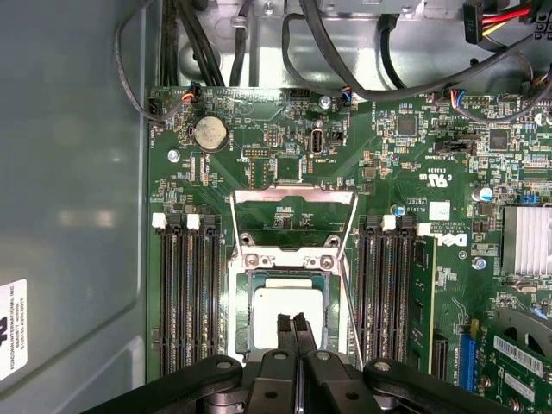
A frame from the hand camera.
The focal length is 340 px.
What's the 3D distance the point at column 426, row 364 to the point at column 241, row 359?
(A) 65 mm (B) 112 mm
Answer: B
Give me the range from the camera to the point at column 426, row 364.
(A) 193 mm (B) 330 mm
Answer: A
distance from camera to the point at column 241, row 359?
(A) 421 mm (B) 222 mm
Answer: B
